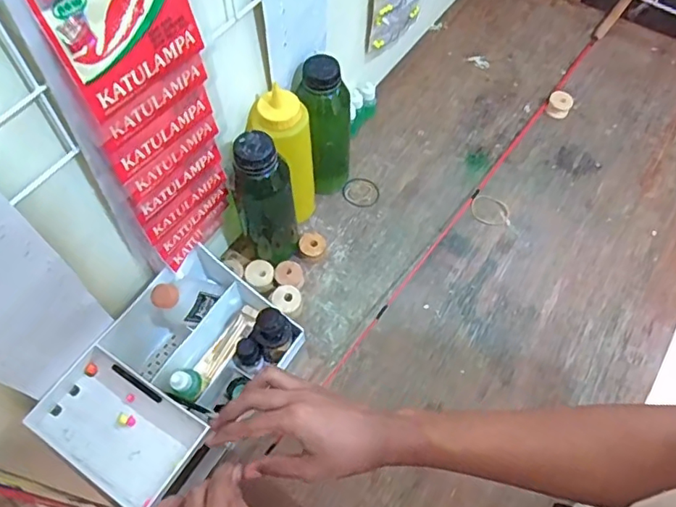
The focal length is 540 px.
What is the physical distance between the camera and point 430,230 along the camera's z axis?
70.5 centimetres

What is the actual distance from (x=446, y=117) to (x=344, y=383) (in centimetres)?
41.8

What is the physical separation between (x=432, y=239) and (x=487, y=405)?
0.706 ft

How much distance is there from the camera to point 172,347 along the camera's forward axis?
619 millimetres

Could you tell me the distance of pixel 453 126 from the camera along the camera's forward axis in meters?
0.785

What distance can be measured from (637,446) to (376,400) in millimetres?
280

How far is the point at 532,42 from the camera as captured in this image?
2.856 feet

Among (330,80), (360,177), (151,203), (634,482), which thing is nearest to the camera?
(634,482)

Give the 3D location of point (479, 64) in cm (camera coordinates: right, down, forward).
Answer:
(22.0, -29.4, 84.6)

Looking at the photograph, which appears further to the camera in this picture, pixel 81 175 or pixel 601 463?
pixel 81 175

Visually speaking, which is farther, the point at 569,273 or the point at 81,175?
the point at 569,273

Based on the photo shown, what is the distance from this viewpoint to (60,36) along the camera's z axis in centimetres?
32.0

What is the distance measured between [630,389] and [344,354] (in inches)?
12.68

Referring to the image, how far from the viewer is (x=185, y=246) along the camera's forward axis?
1.836ft

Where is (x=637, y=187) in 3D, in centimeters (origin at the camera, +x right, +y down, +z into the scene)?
(41.1, -9.1, 74.5)

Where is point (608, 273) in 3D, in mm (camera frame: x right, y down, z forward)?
(340, 25, 682)

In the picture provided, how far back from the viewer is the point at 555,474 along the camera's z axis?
39.1 cm

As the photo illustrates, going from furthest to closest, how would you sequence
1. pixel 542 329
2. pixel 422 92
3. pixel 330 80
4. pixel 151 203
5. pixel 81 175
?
pixel 422 92 → pixel 542 329 → pixel 330 80 → pixel 151 203 → pixel 81 175

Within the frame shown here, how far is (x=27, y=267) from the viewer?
374 mm

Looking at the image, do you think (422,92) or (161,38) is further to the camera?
(422,92)

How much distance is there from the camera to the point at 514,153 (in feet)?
2.494

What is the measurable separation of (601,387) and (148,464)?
1.576 feet

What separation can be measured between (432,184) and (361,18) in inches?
9.02
